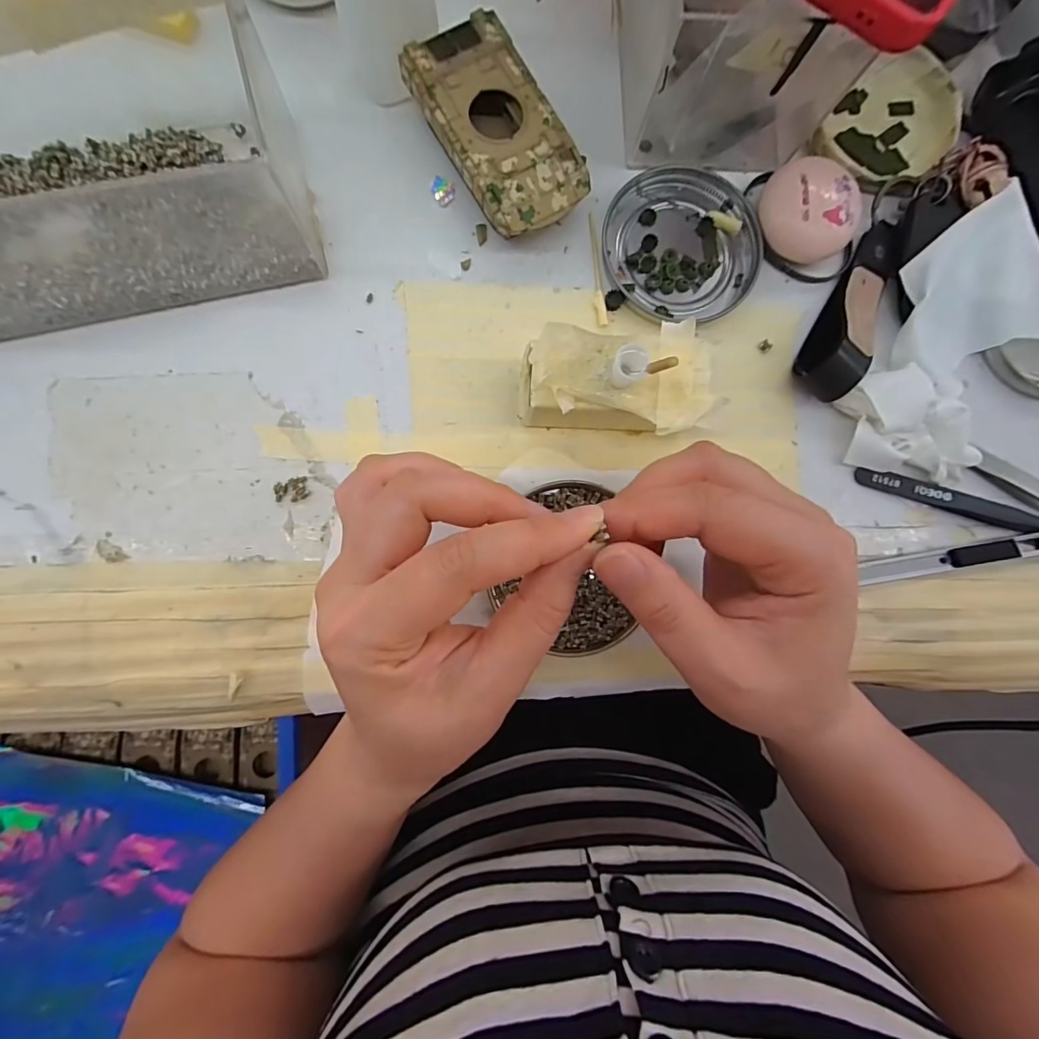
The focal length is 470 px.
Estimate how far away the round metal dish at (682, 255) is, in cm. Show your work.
Edge pixels: (600, 248), (764, 248)
True size ≈ 8.3 cm
Apparent size = 764 - 600 = 164 px
Depth = focal length · true size / apparent size = 470 · 8.3 / 164 = 23.8 cm
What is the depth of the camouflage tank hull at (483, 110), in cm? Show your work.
Edge pixels: (440, 33), (556, 223)
True size ≈ 10.7 cm
Apparent size = √((556 - 440)² + (223 - 33)²) = 223 px
Depth = focal length · true size / apparent size = 470 · 10.7 / 223 = 22.6 cm
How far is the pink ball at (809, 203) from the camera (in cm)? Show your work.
Edge pixels: (809, 155), (809, 265)
True size ≈ 5.4 cm
Apparent size = 265 - 155 = 110 px
Depth = focal length · true size / apparent size = 470 · 5.4 / 110 = 23.1 cm
